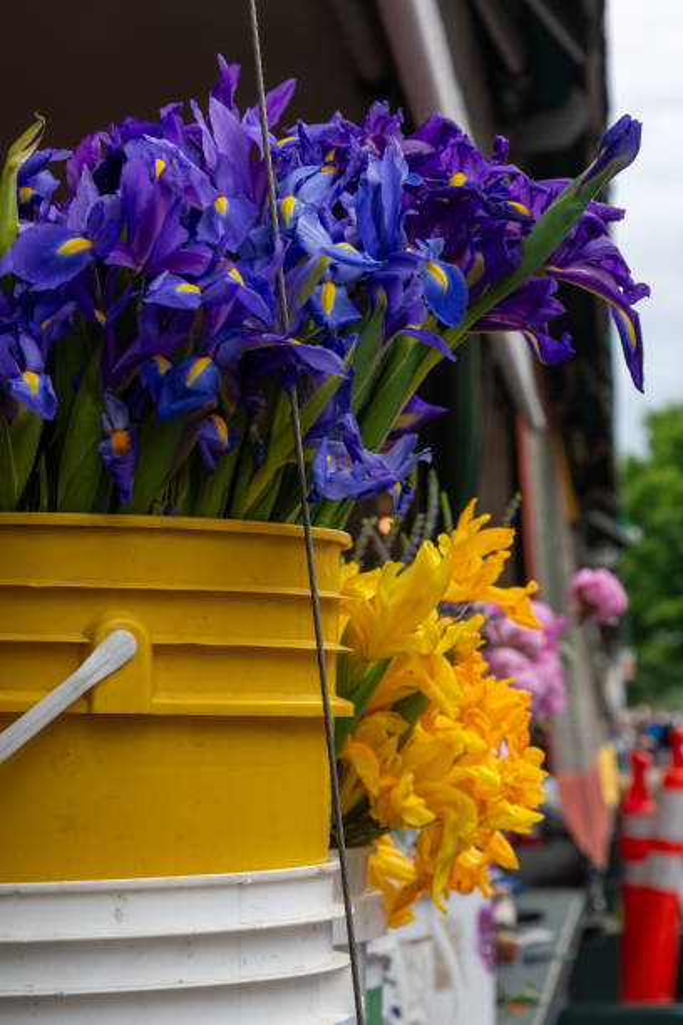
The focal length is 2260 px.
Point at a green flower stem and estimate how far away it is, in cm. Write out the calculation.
Location: (285, 448)
Edges: (236, 515), (335, 377)
Span in pixels = sqrt((335 - 236)^2 + (515 - 377)^2) = 170 px
True span ≈ 9.2 cm
Depth = focal length * true span / span in pixels = 2260 * 9.2 / 170 = 122.3 cm
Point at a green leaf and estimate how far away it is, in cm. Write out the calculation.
Location: (528, 263)
Edges: (405, 399), (608, 168)
Span in pixels = sqrt((608 - 405)^2 + (399 - 168)^2) = 308 px
True span ≈ 17.6 cm
Depth = focal length * true span / span in pixels = 2260 * 17.6 / 308 = 129.1 cm
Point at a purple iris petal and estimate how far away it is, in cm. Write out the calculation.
Location: (616, 309)
Edges: (580, 263), (641, 389)
Span in pixels = sqrt((641 - 580)^2 + (389 - 263)^2) = 140 px
True span ≈ 8.2 cm
Depth = focal length * true span / span in pixels = 2260 * 8.2 / 140 = 132.4 cm
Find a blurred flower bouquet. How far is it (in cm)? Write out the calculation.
Location: (434, 717)
Edges: (434, 898), (471, 503)
Span in pixels = sqrt((471 - 434)^2 + (898 - 503)^2) = 397 px
True span ≈ 23.8 cm
Depth = focal length * true span / span in pixels = 2260 * 23.8 / 397 = 135.5 cm
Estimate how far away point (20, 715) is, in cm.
116.4
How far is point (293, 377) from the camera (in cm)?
119.5
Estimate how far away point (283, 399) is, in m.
1.23
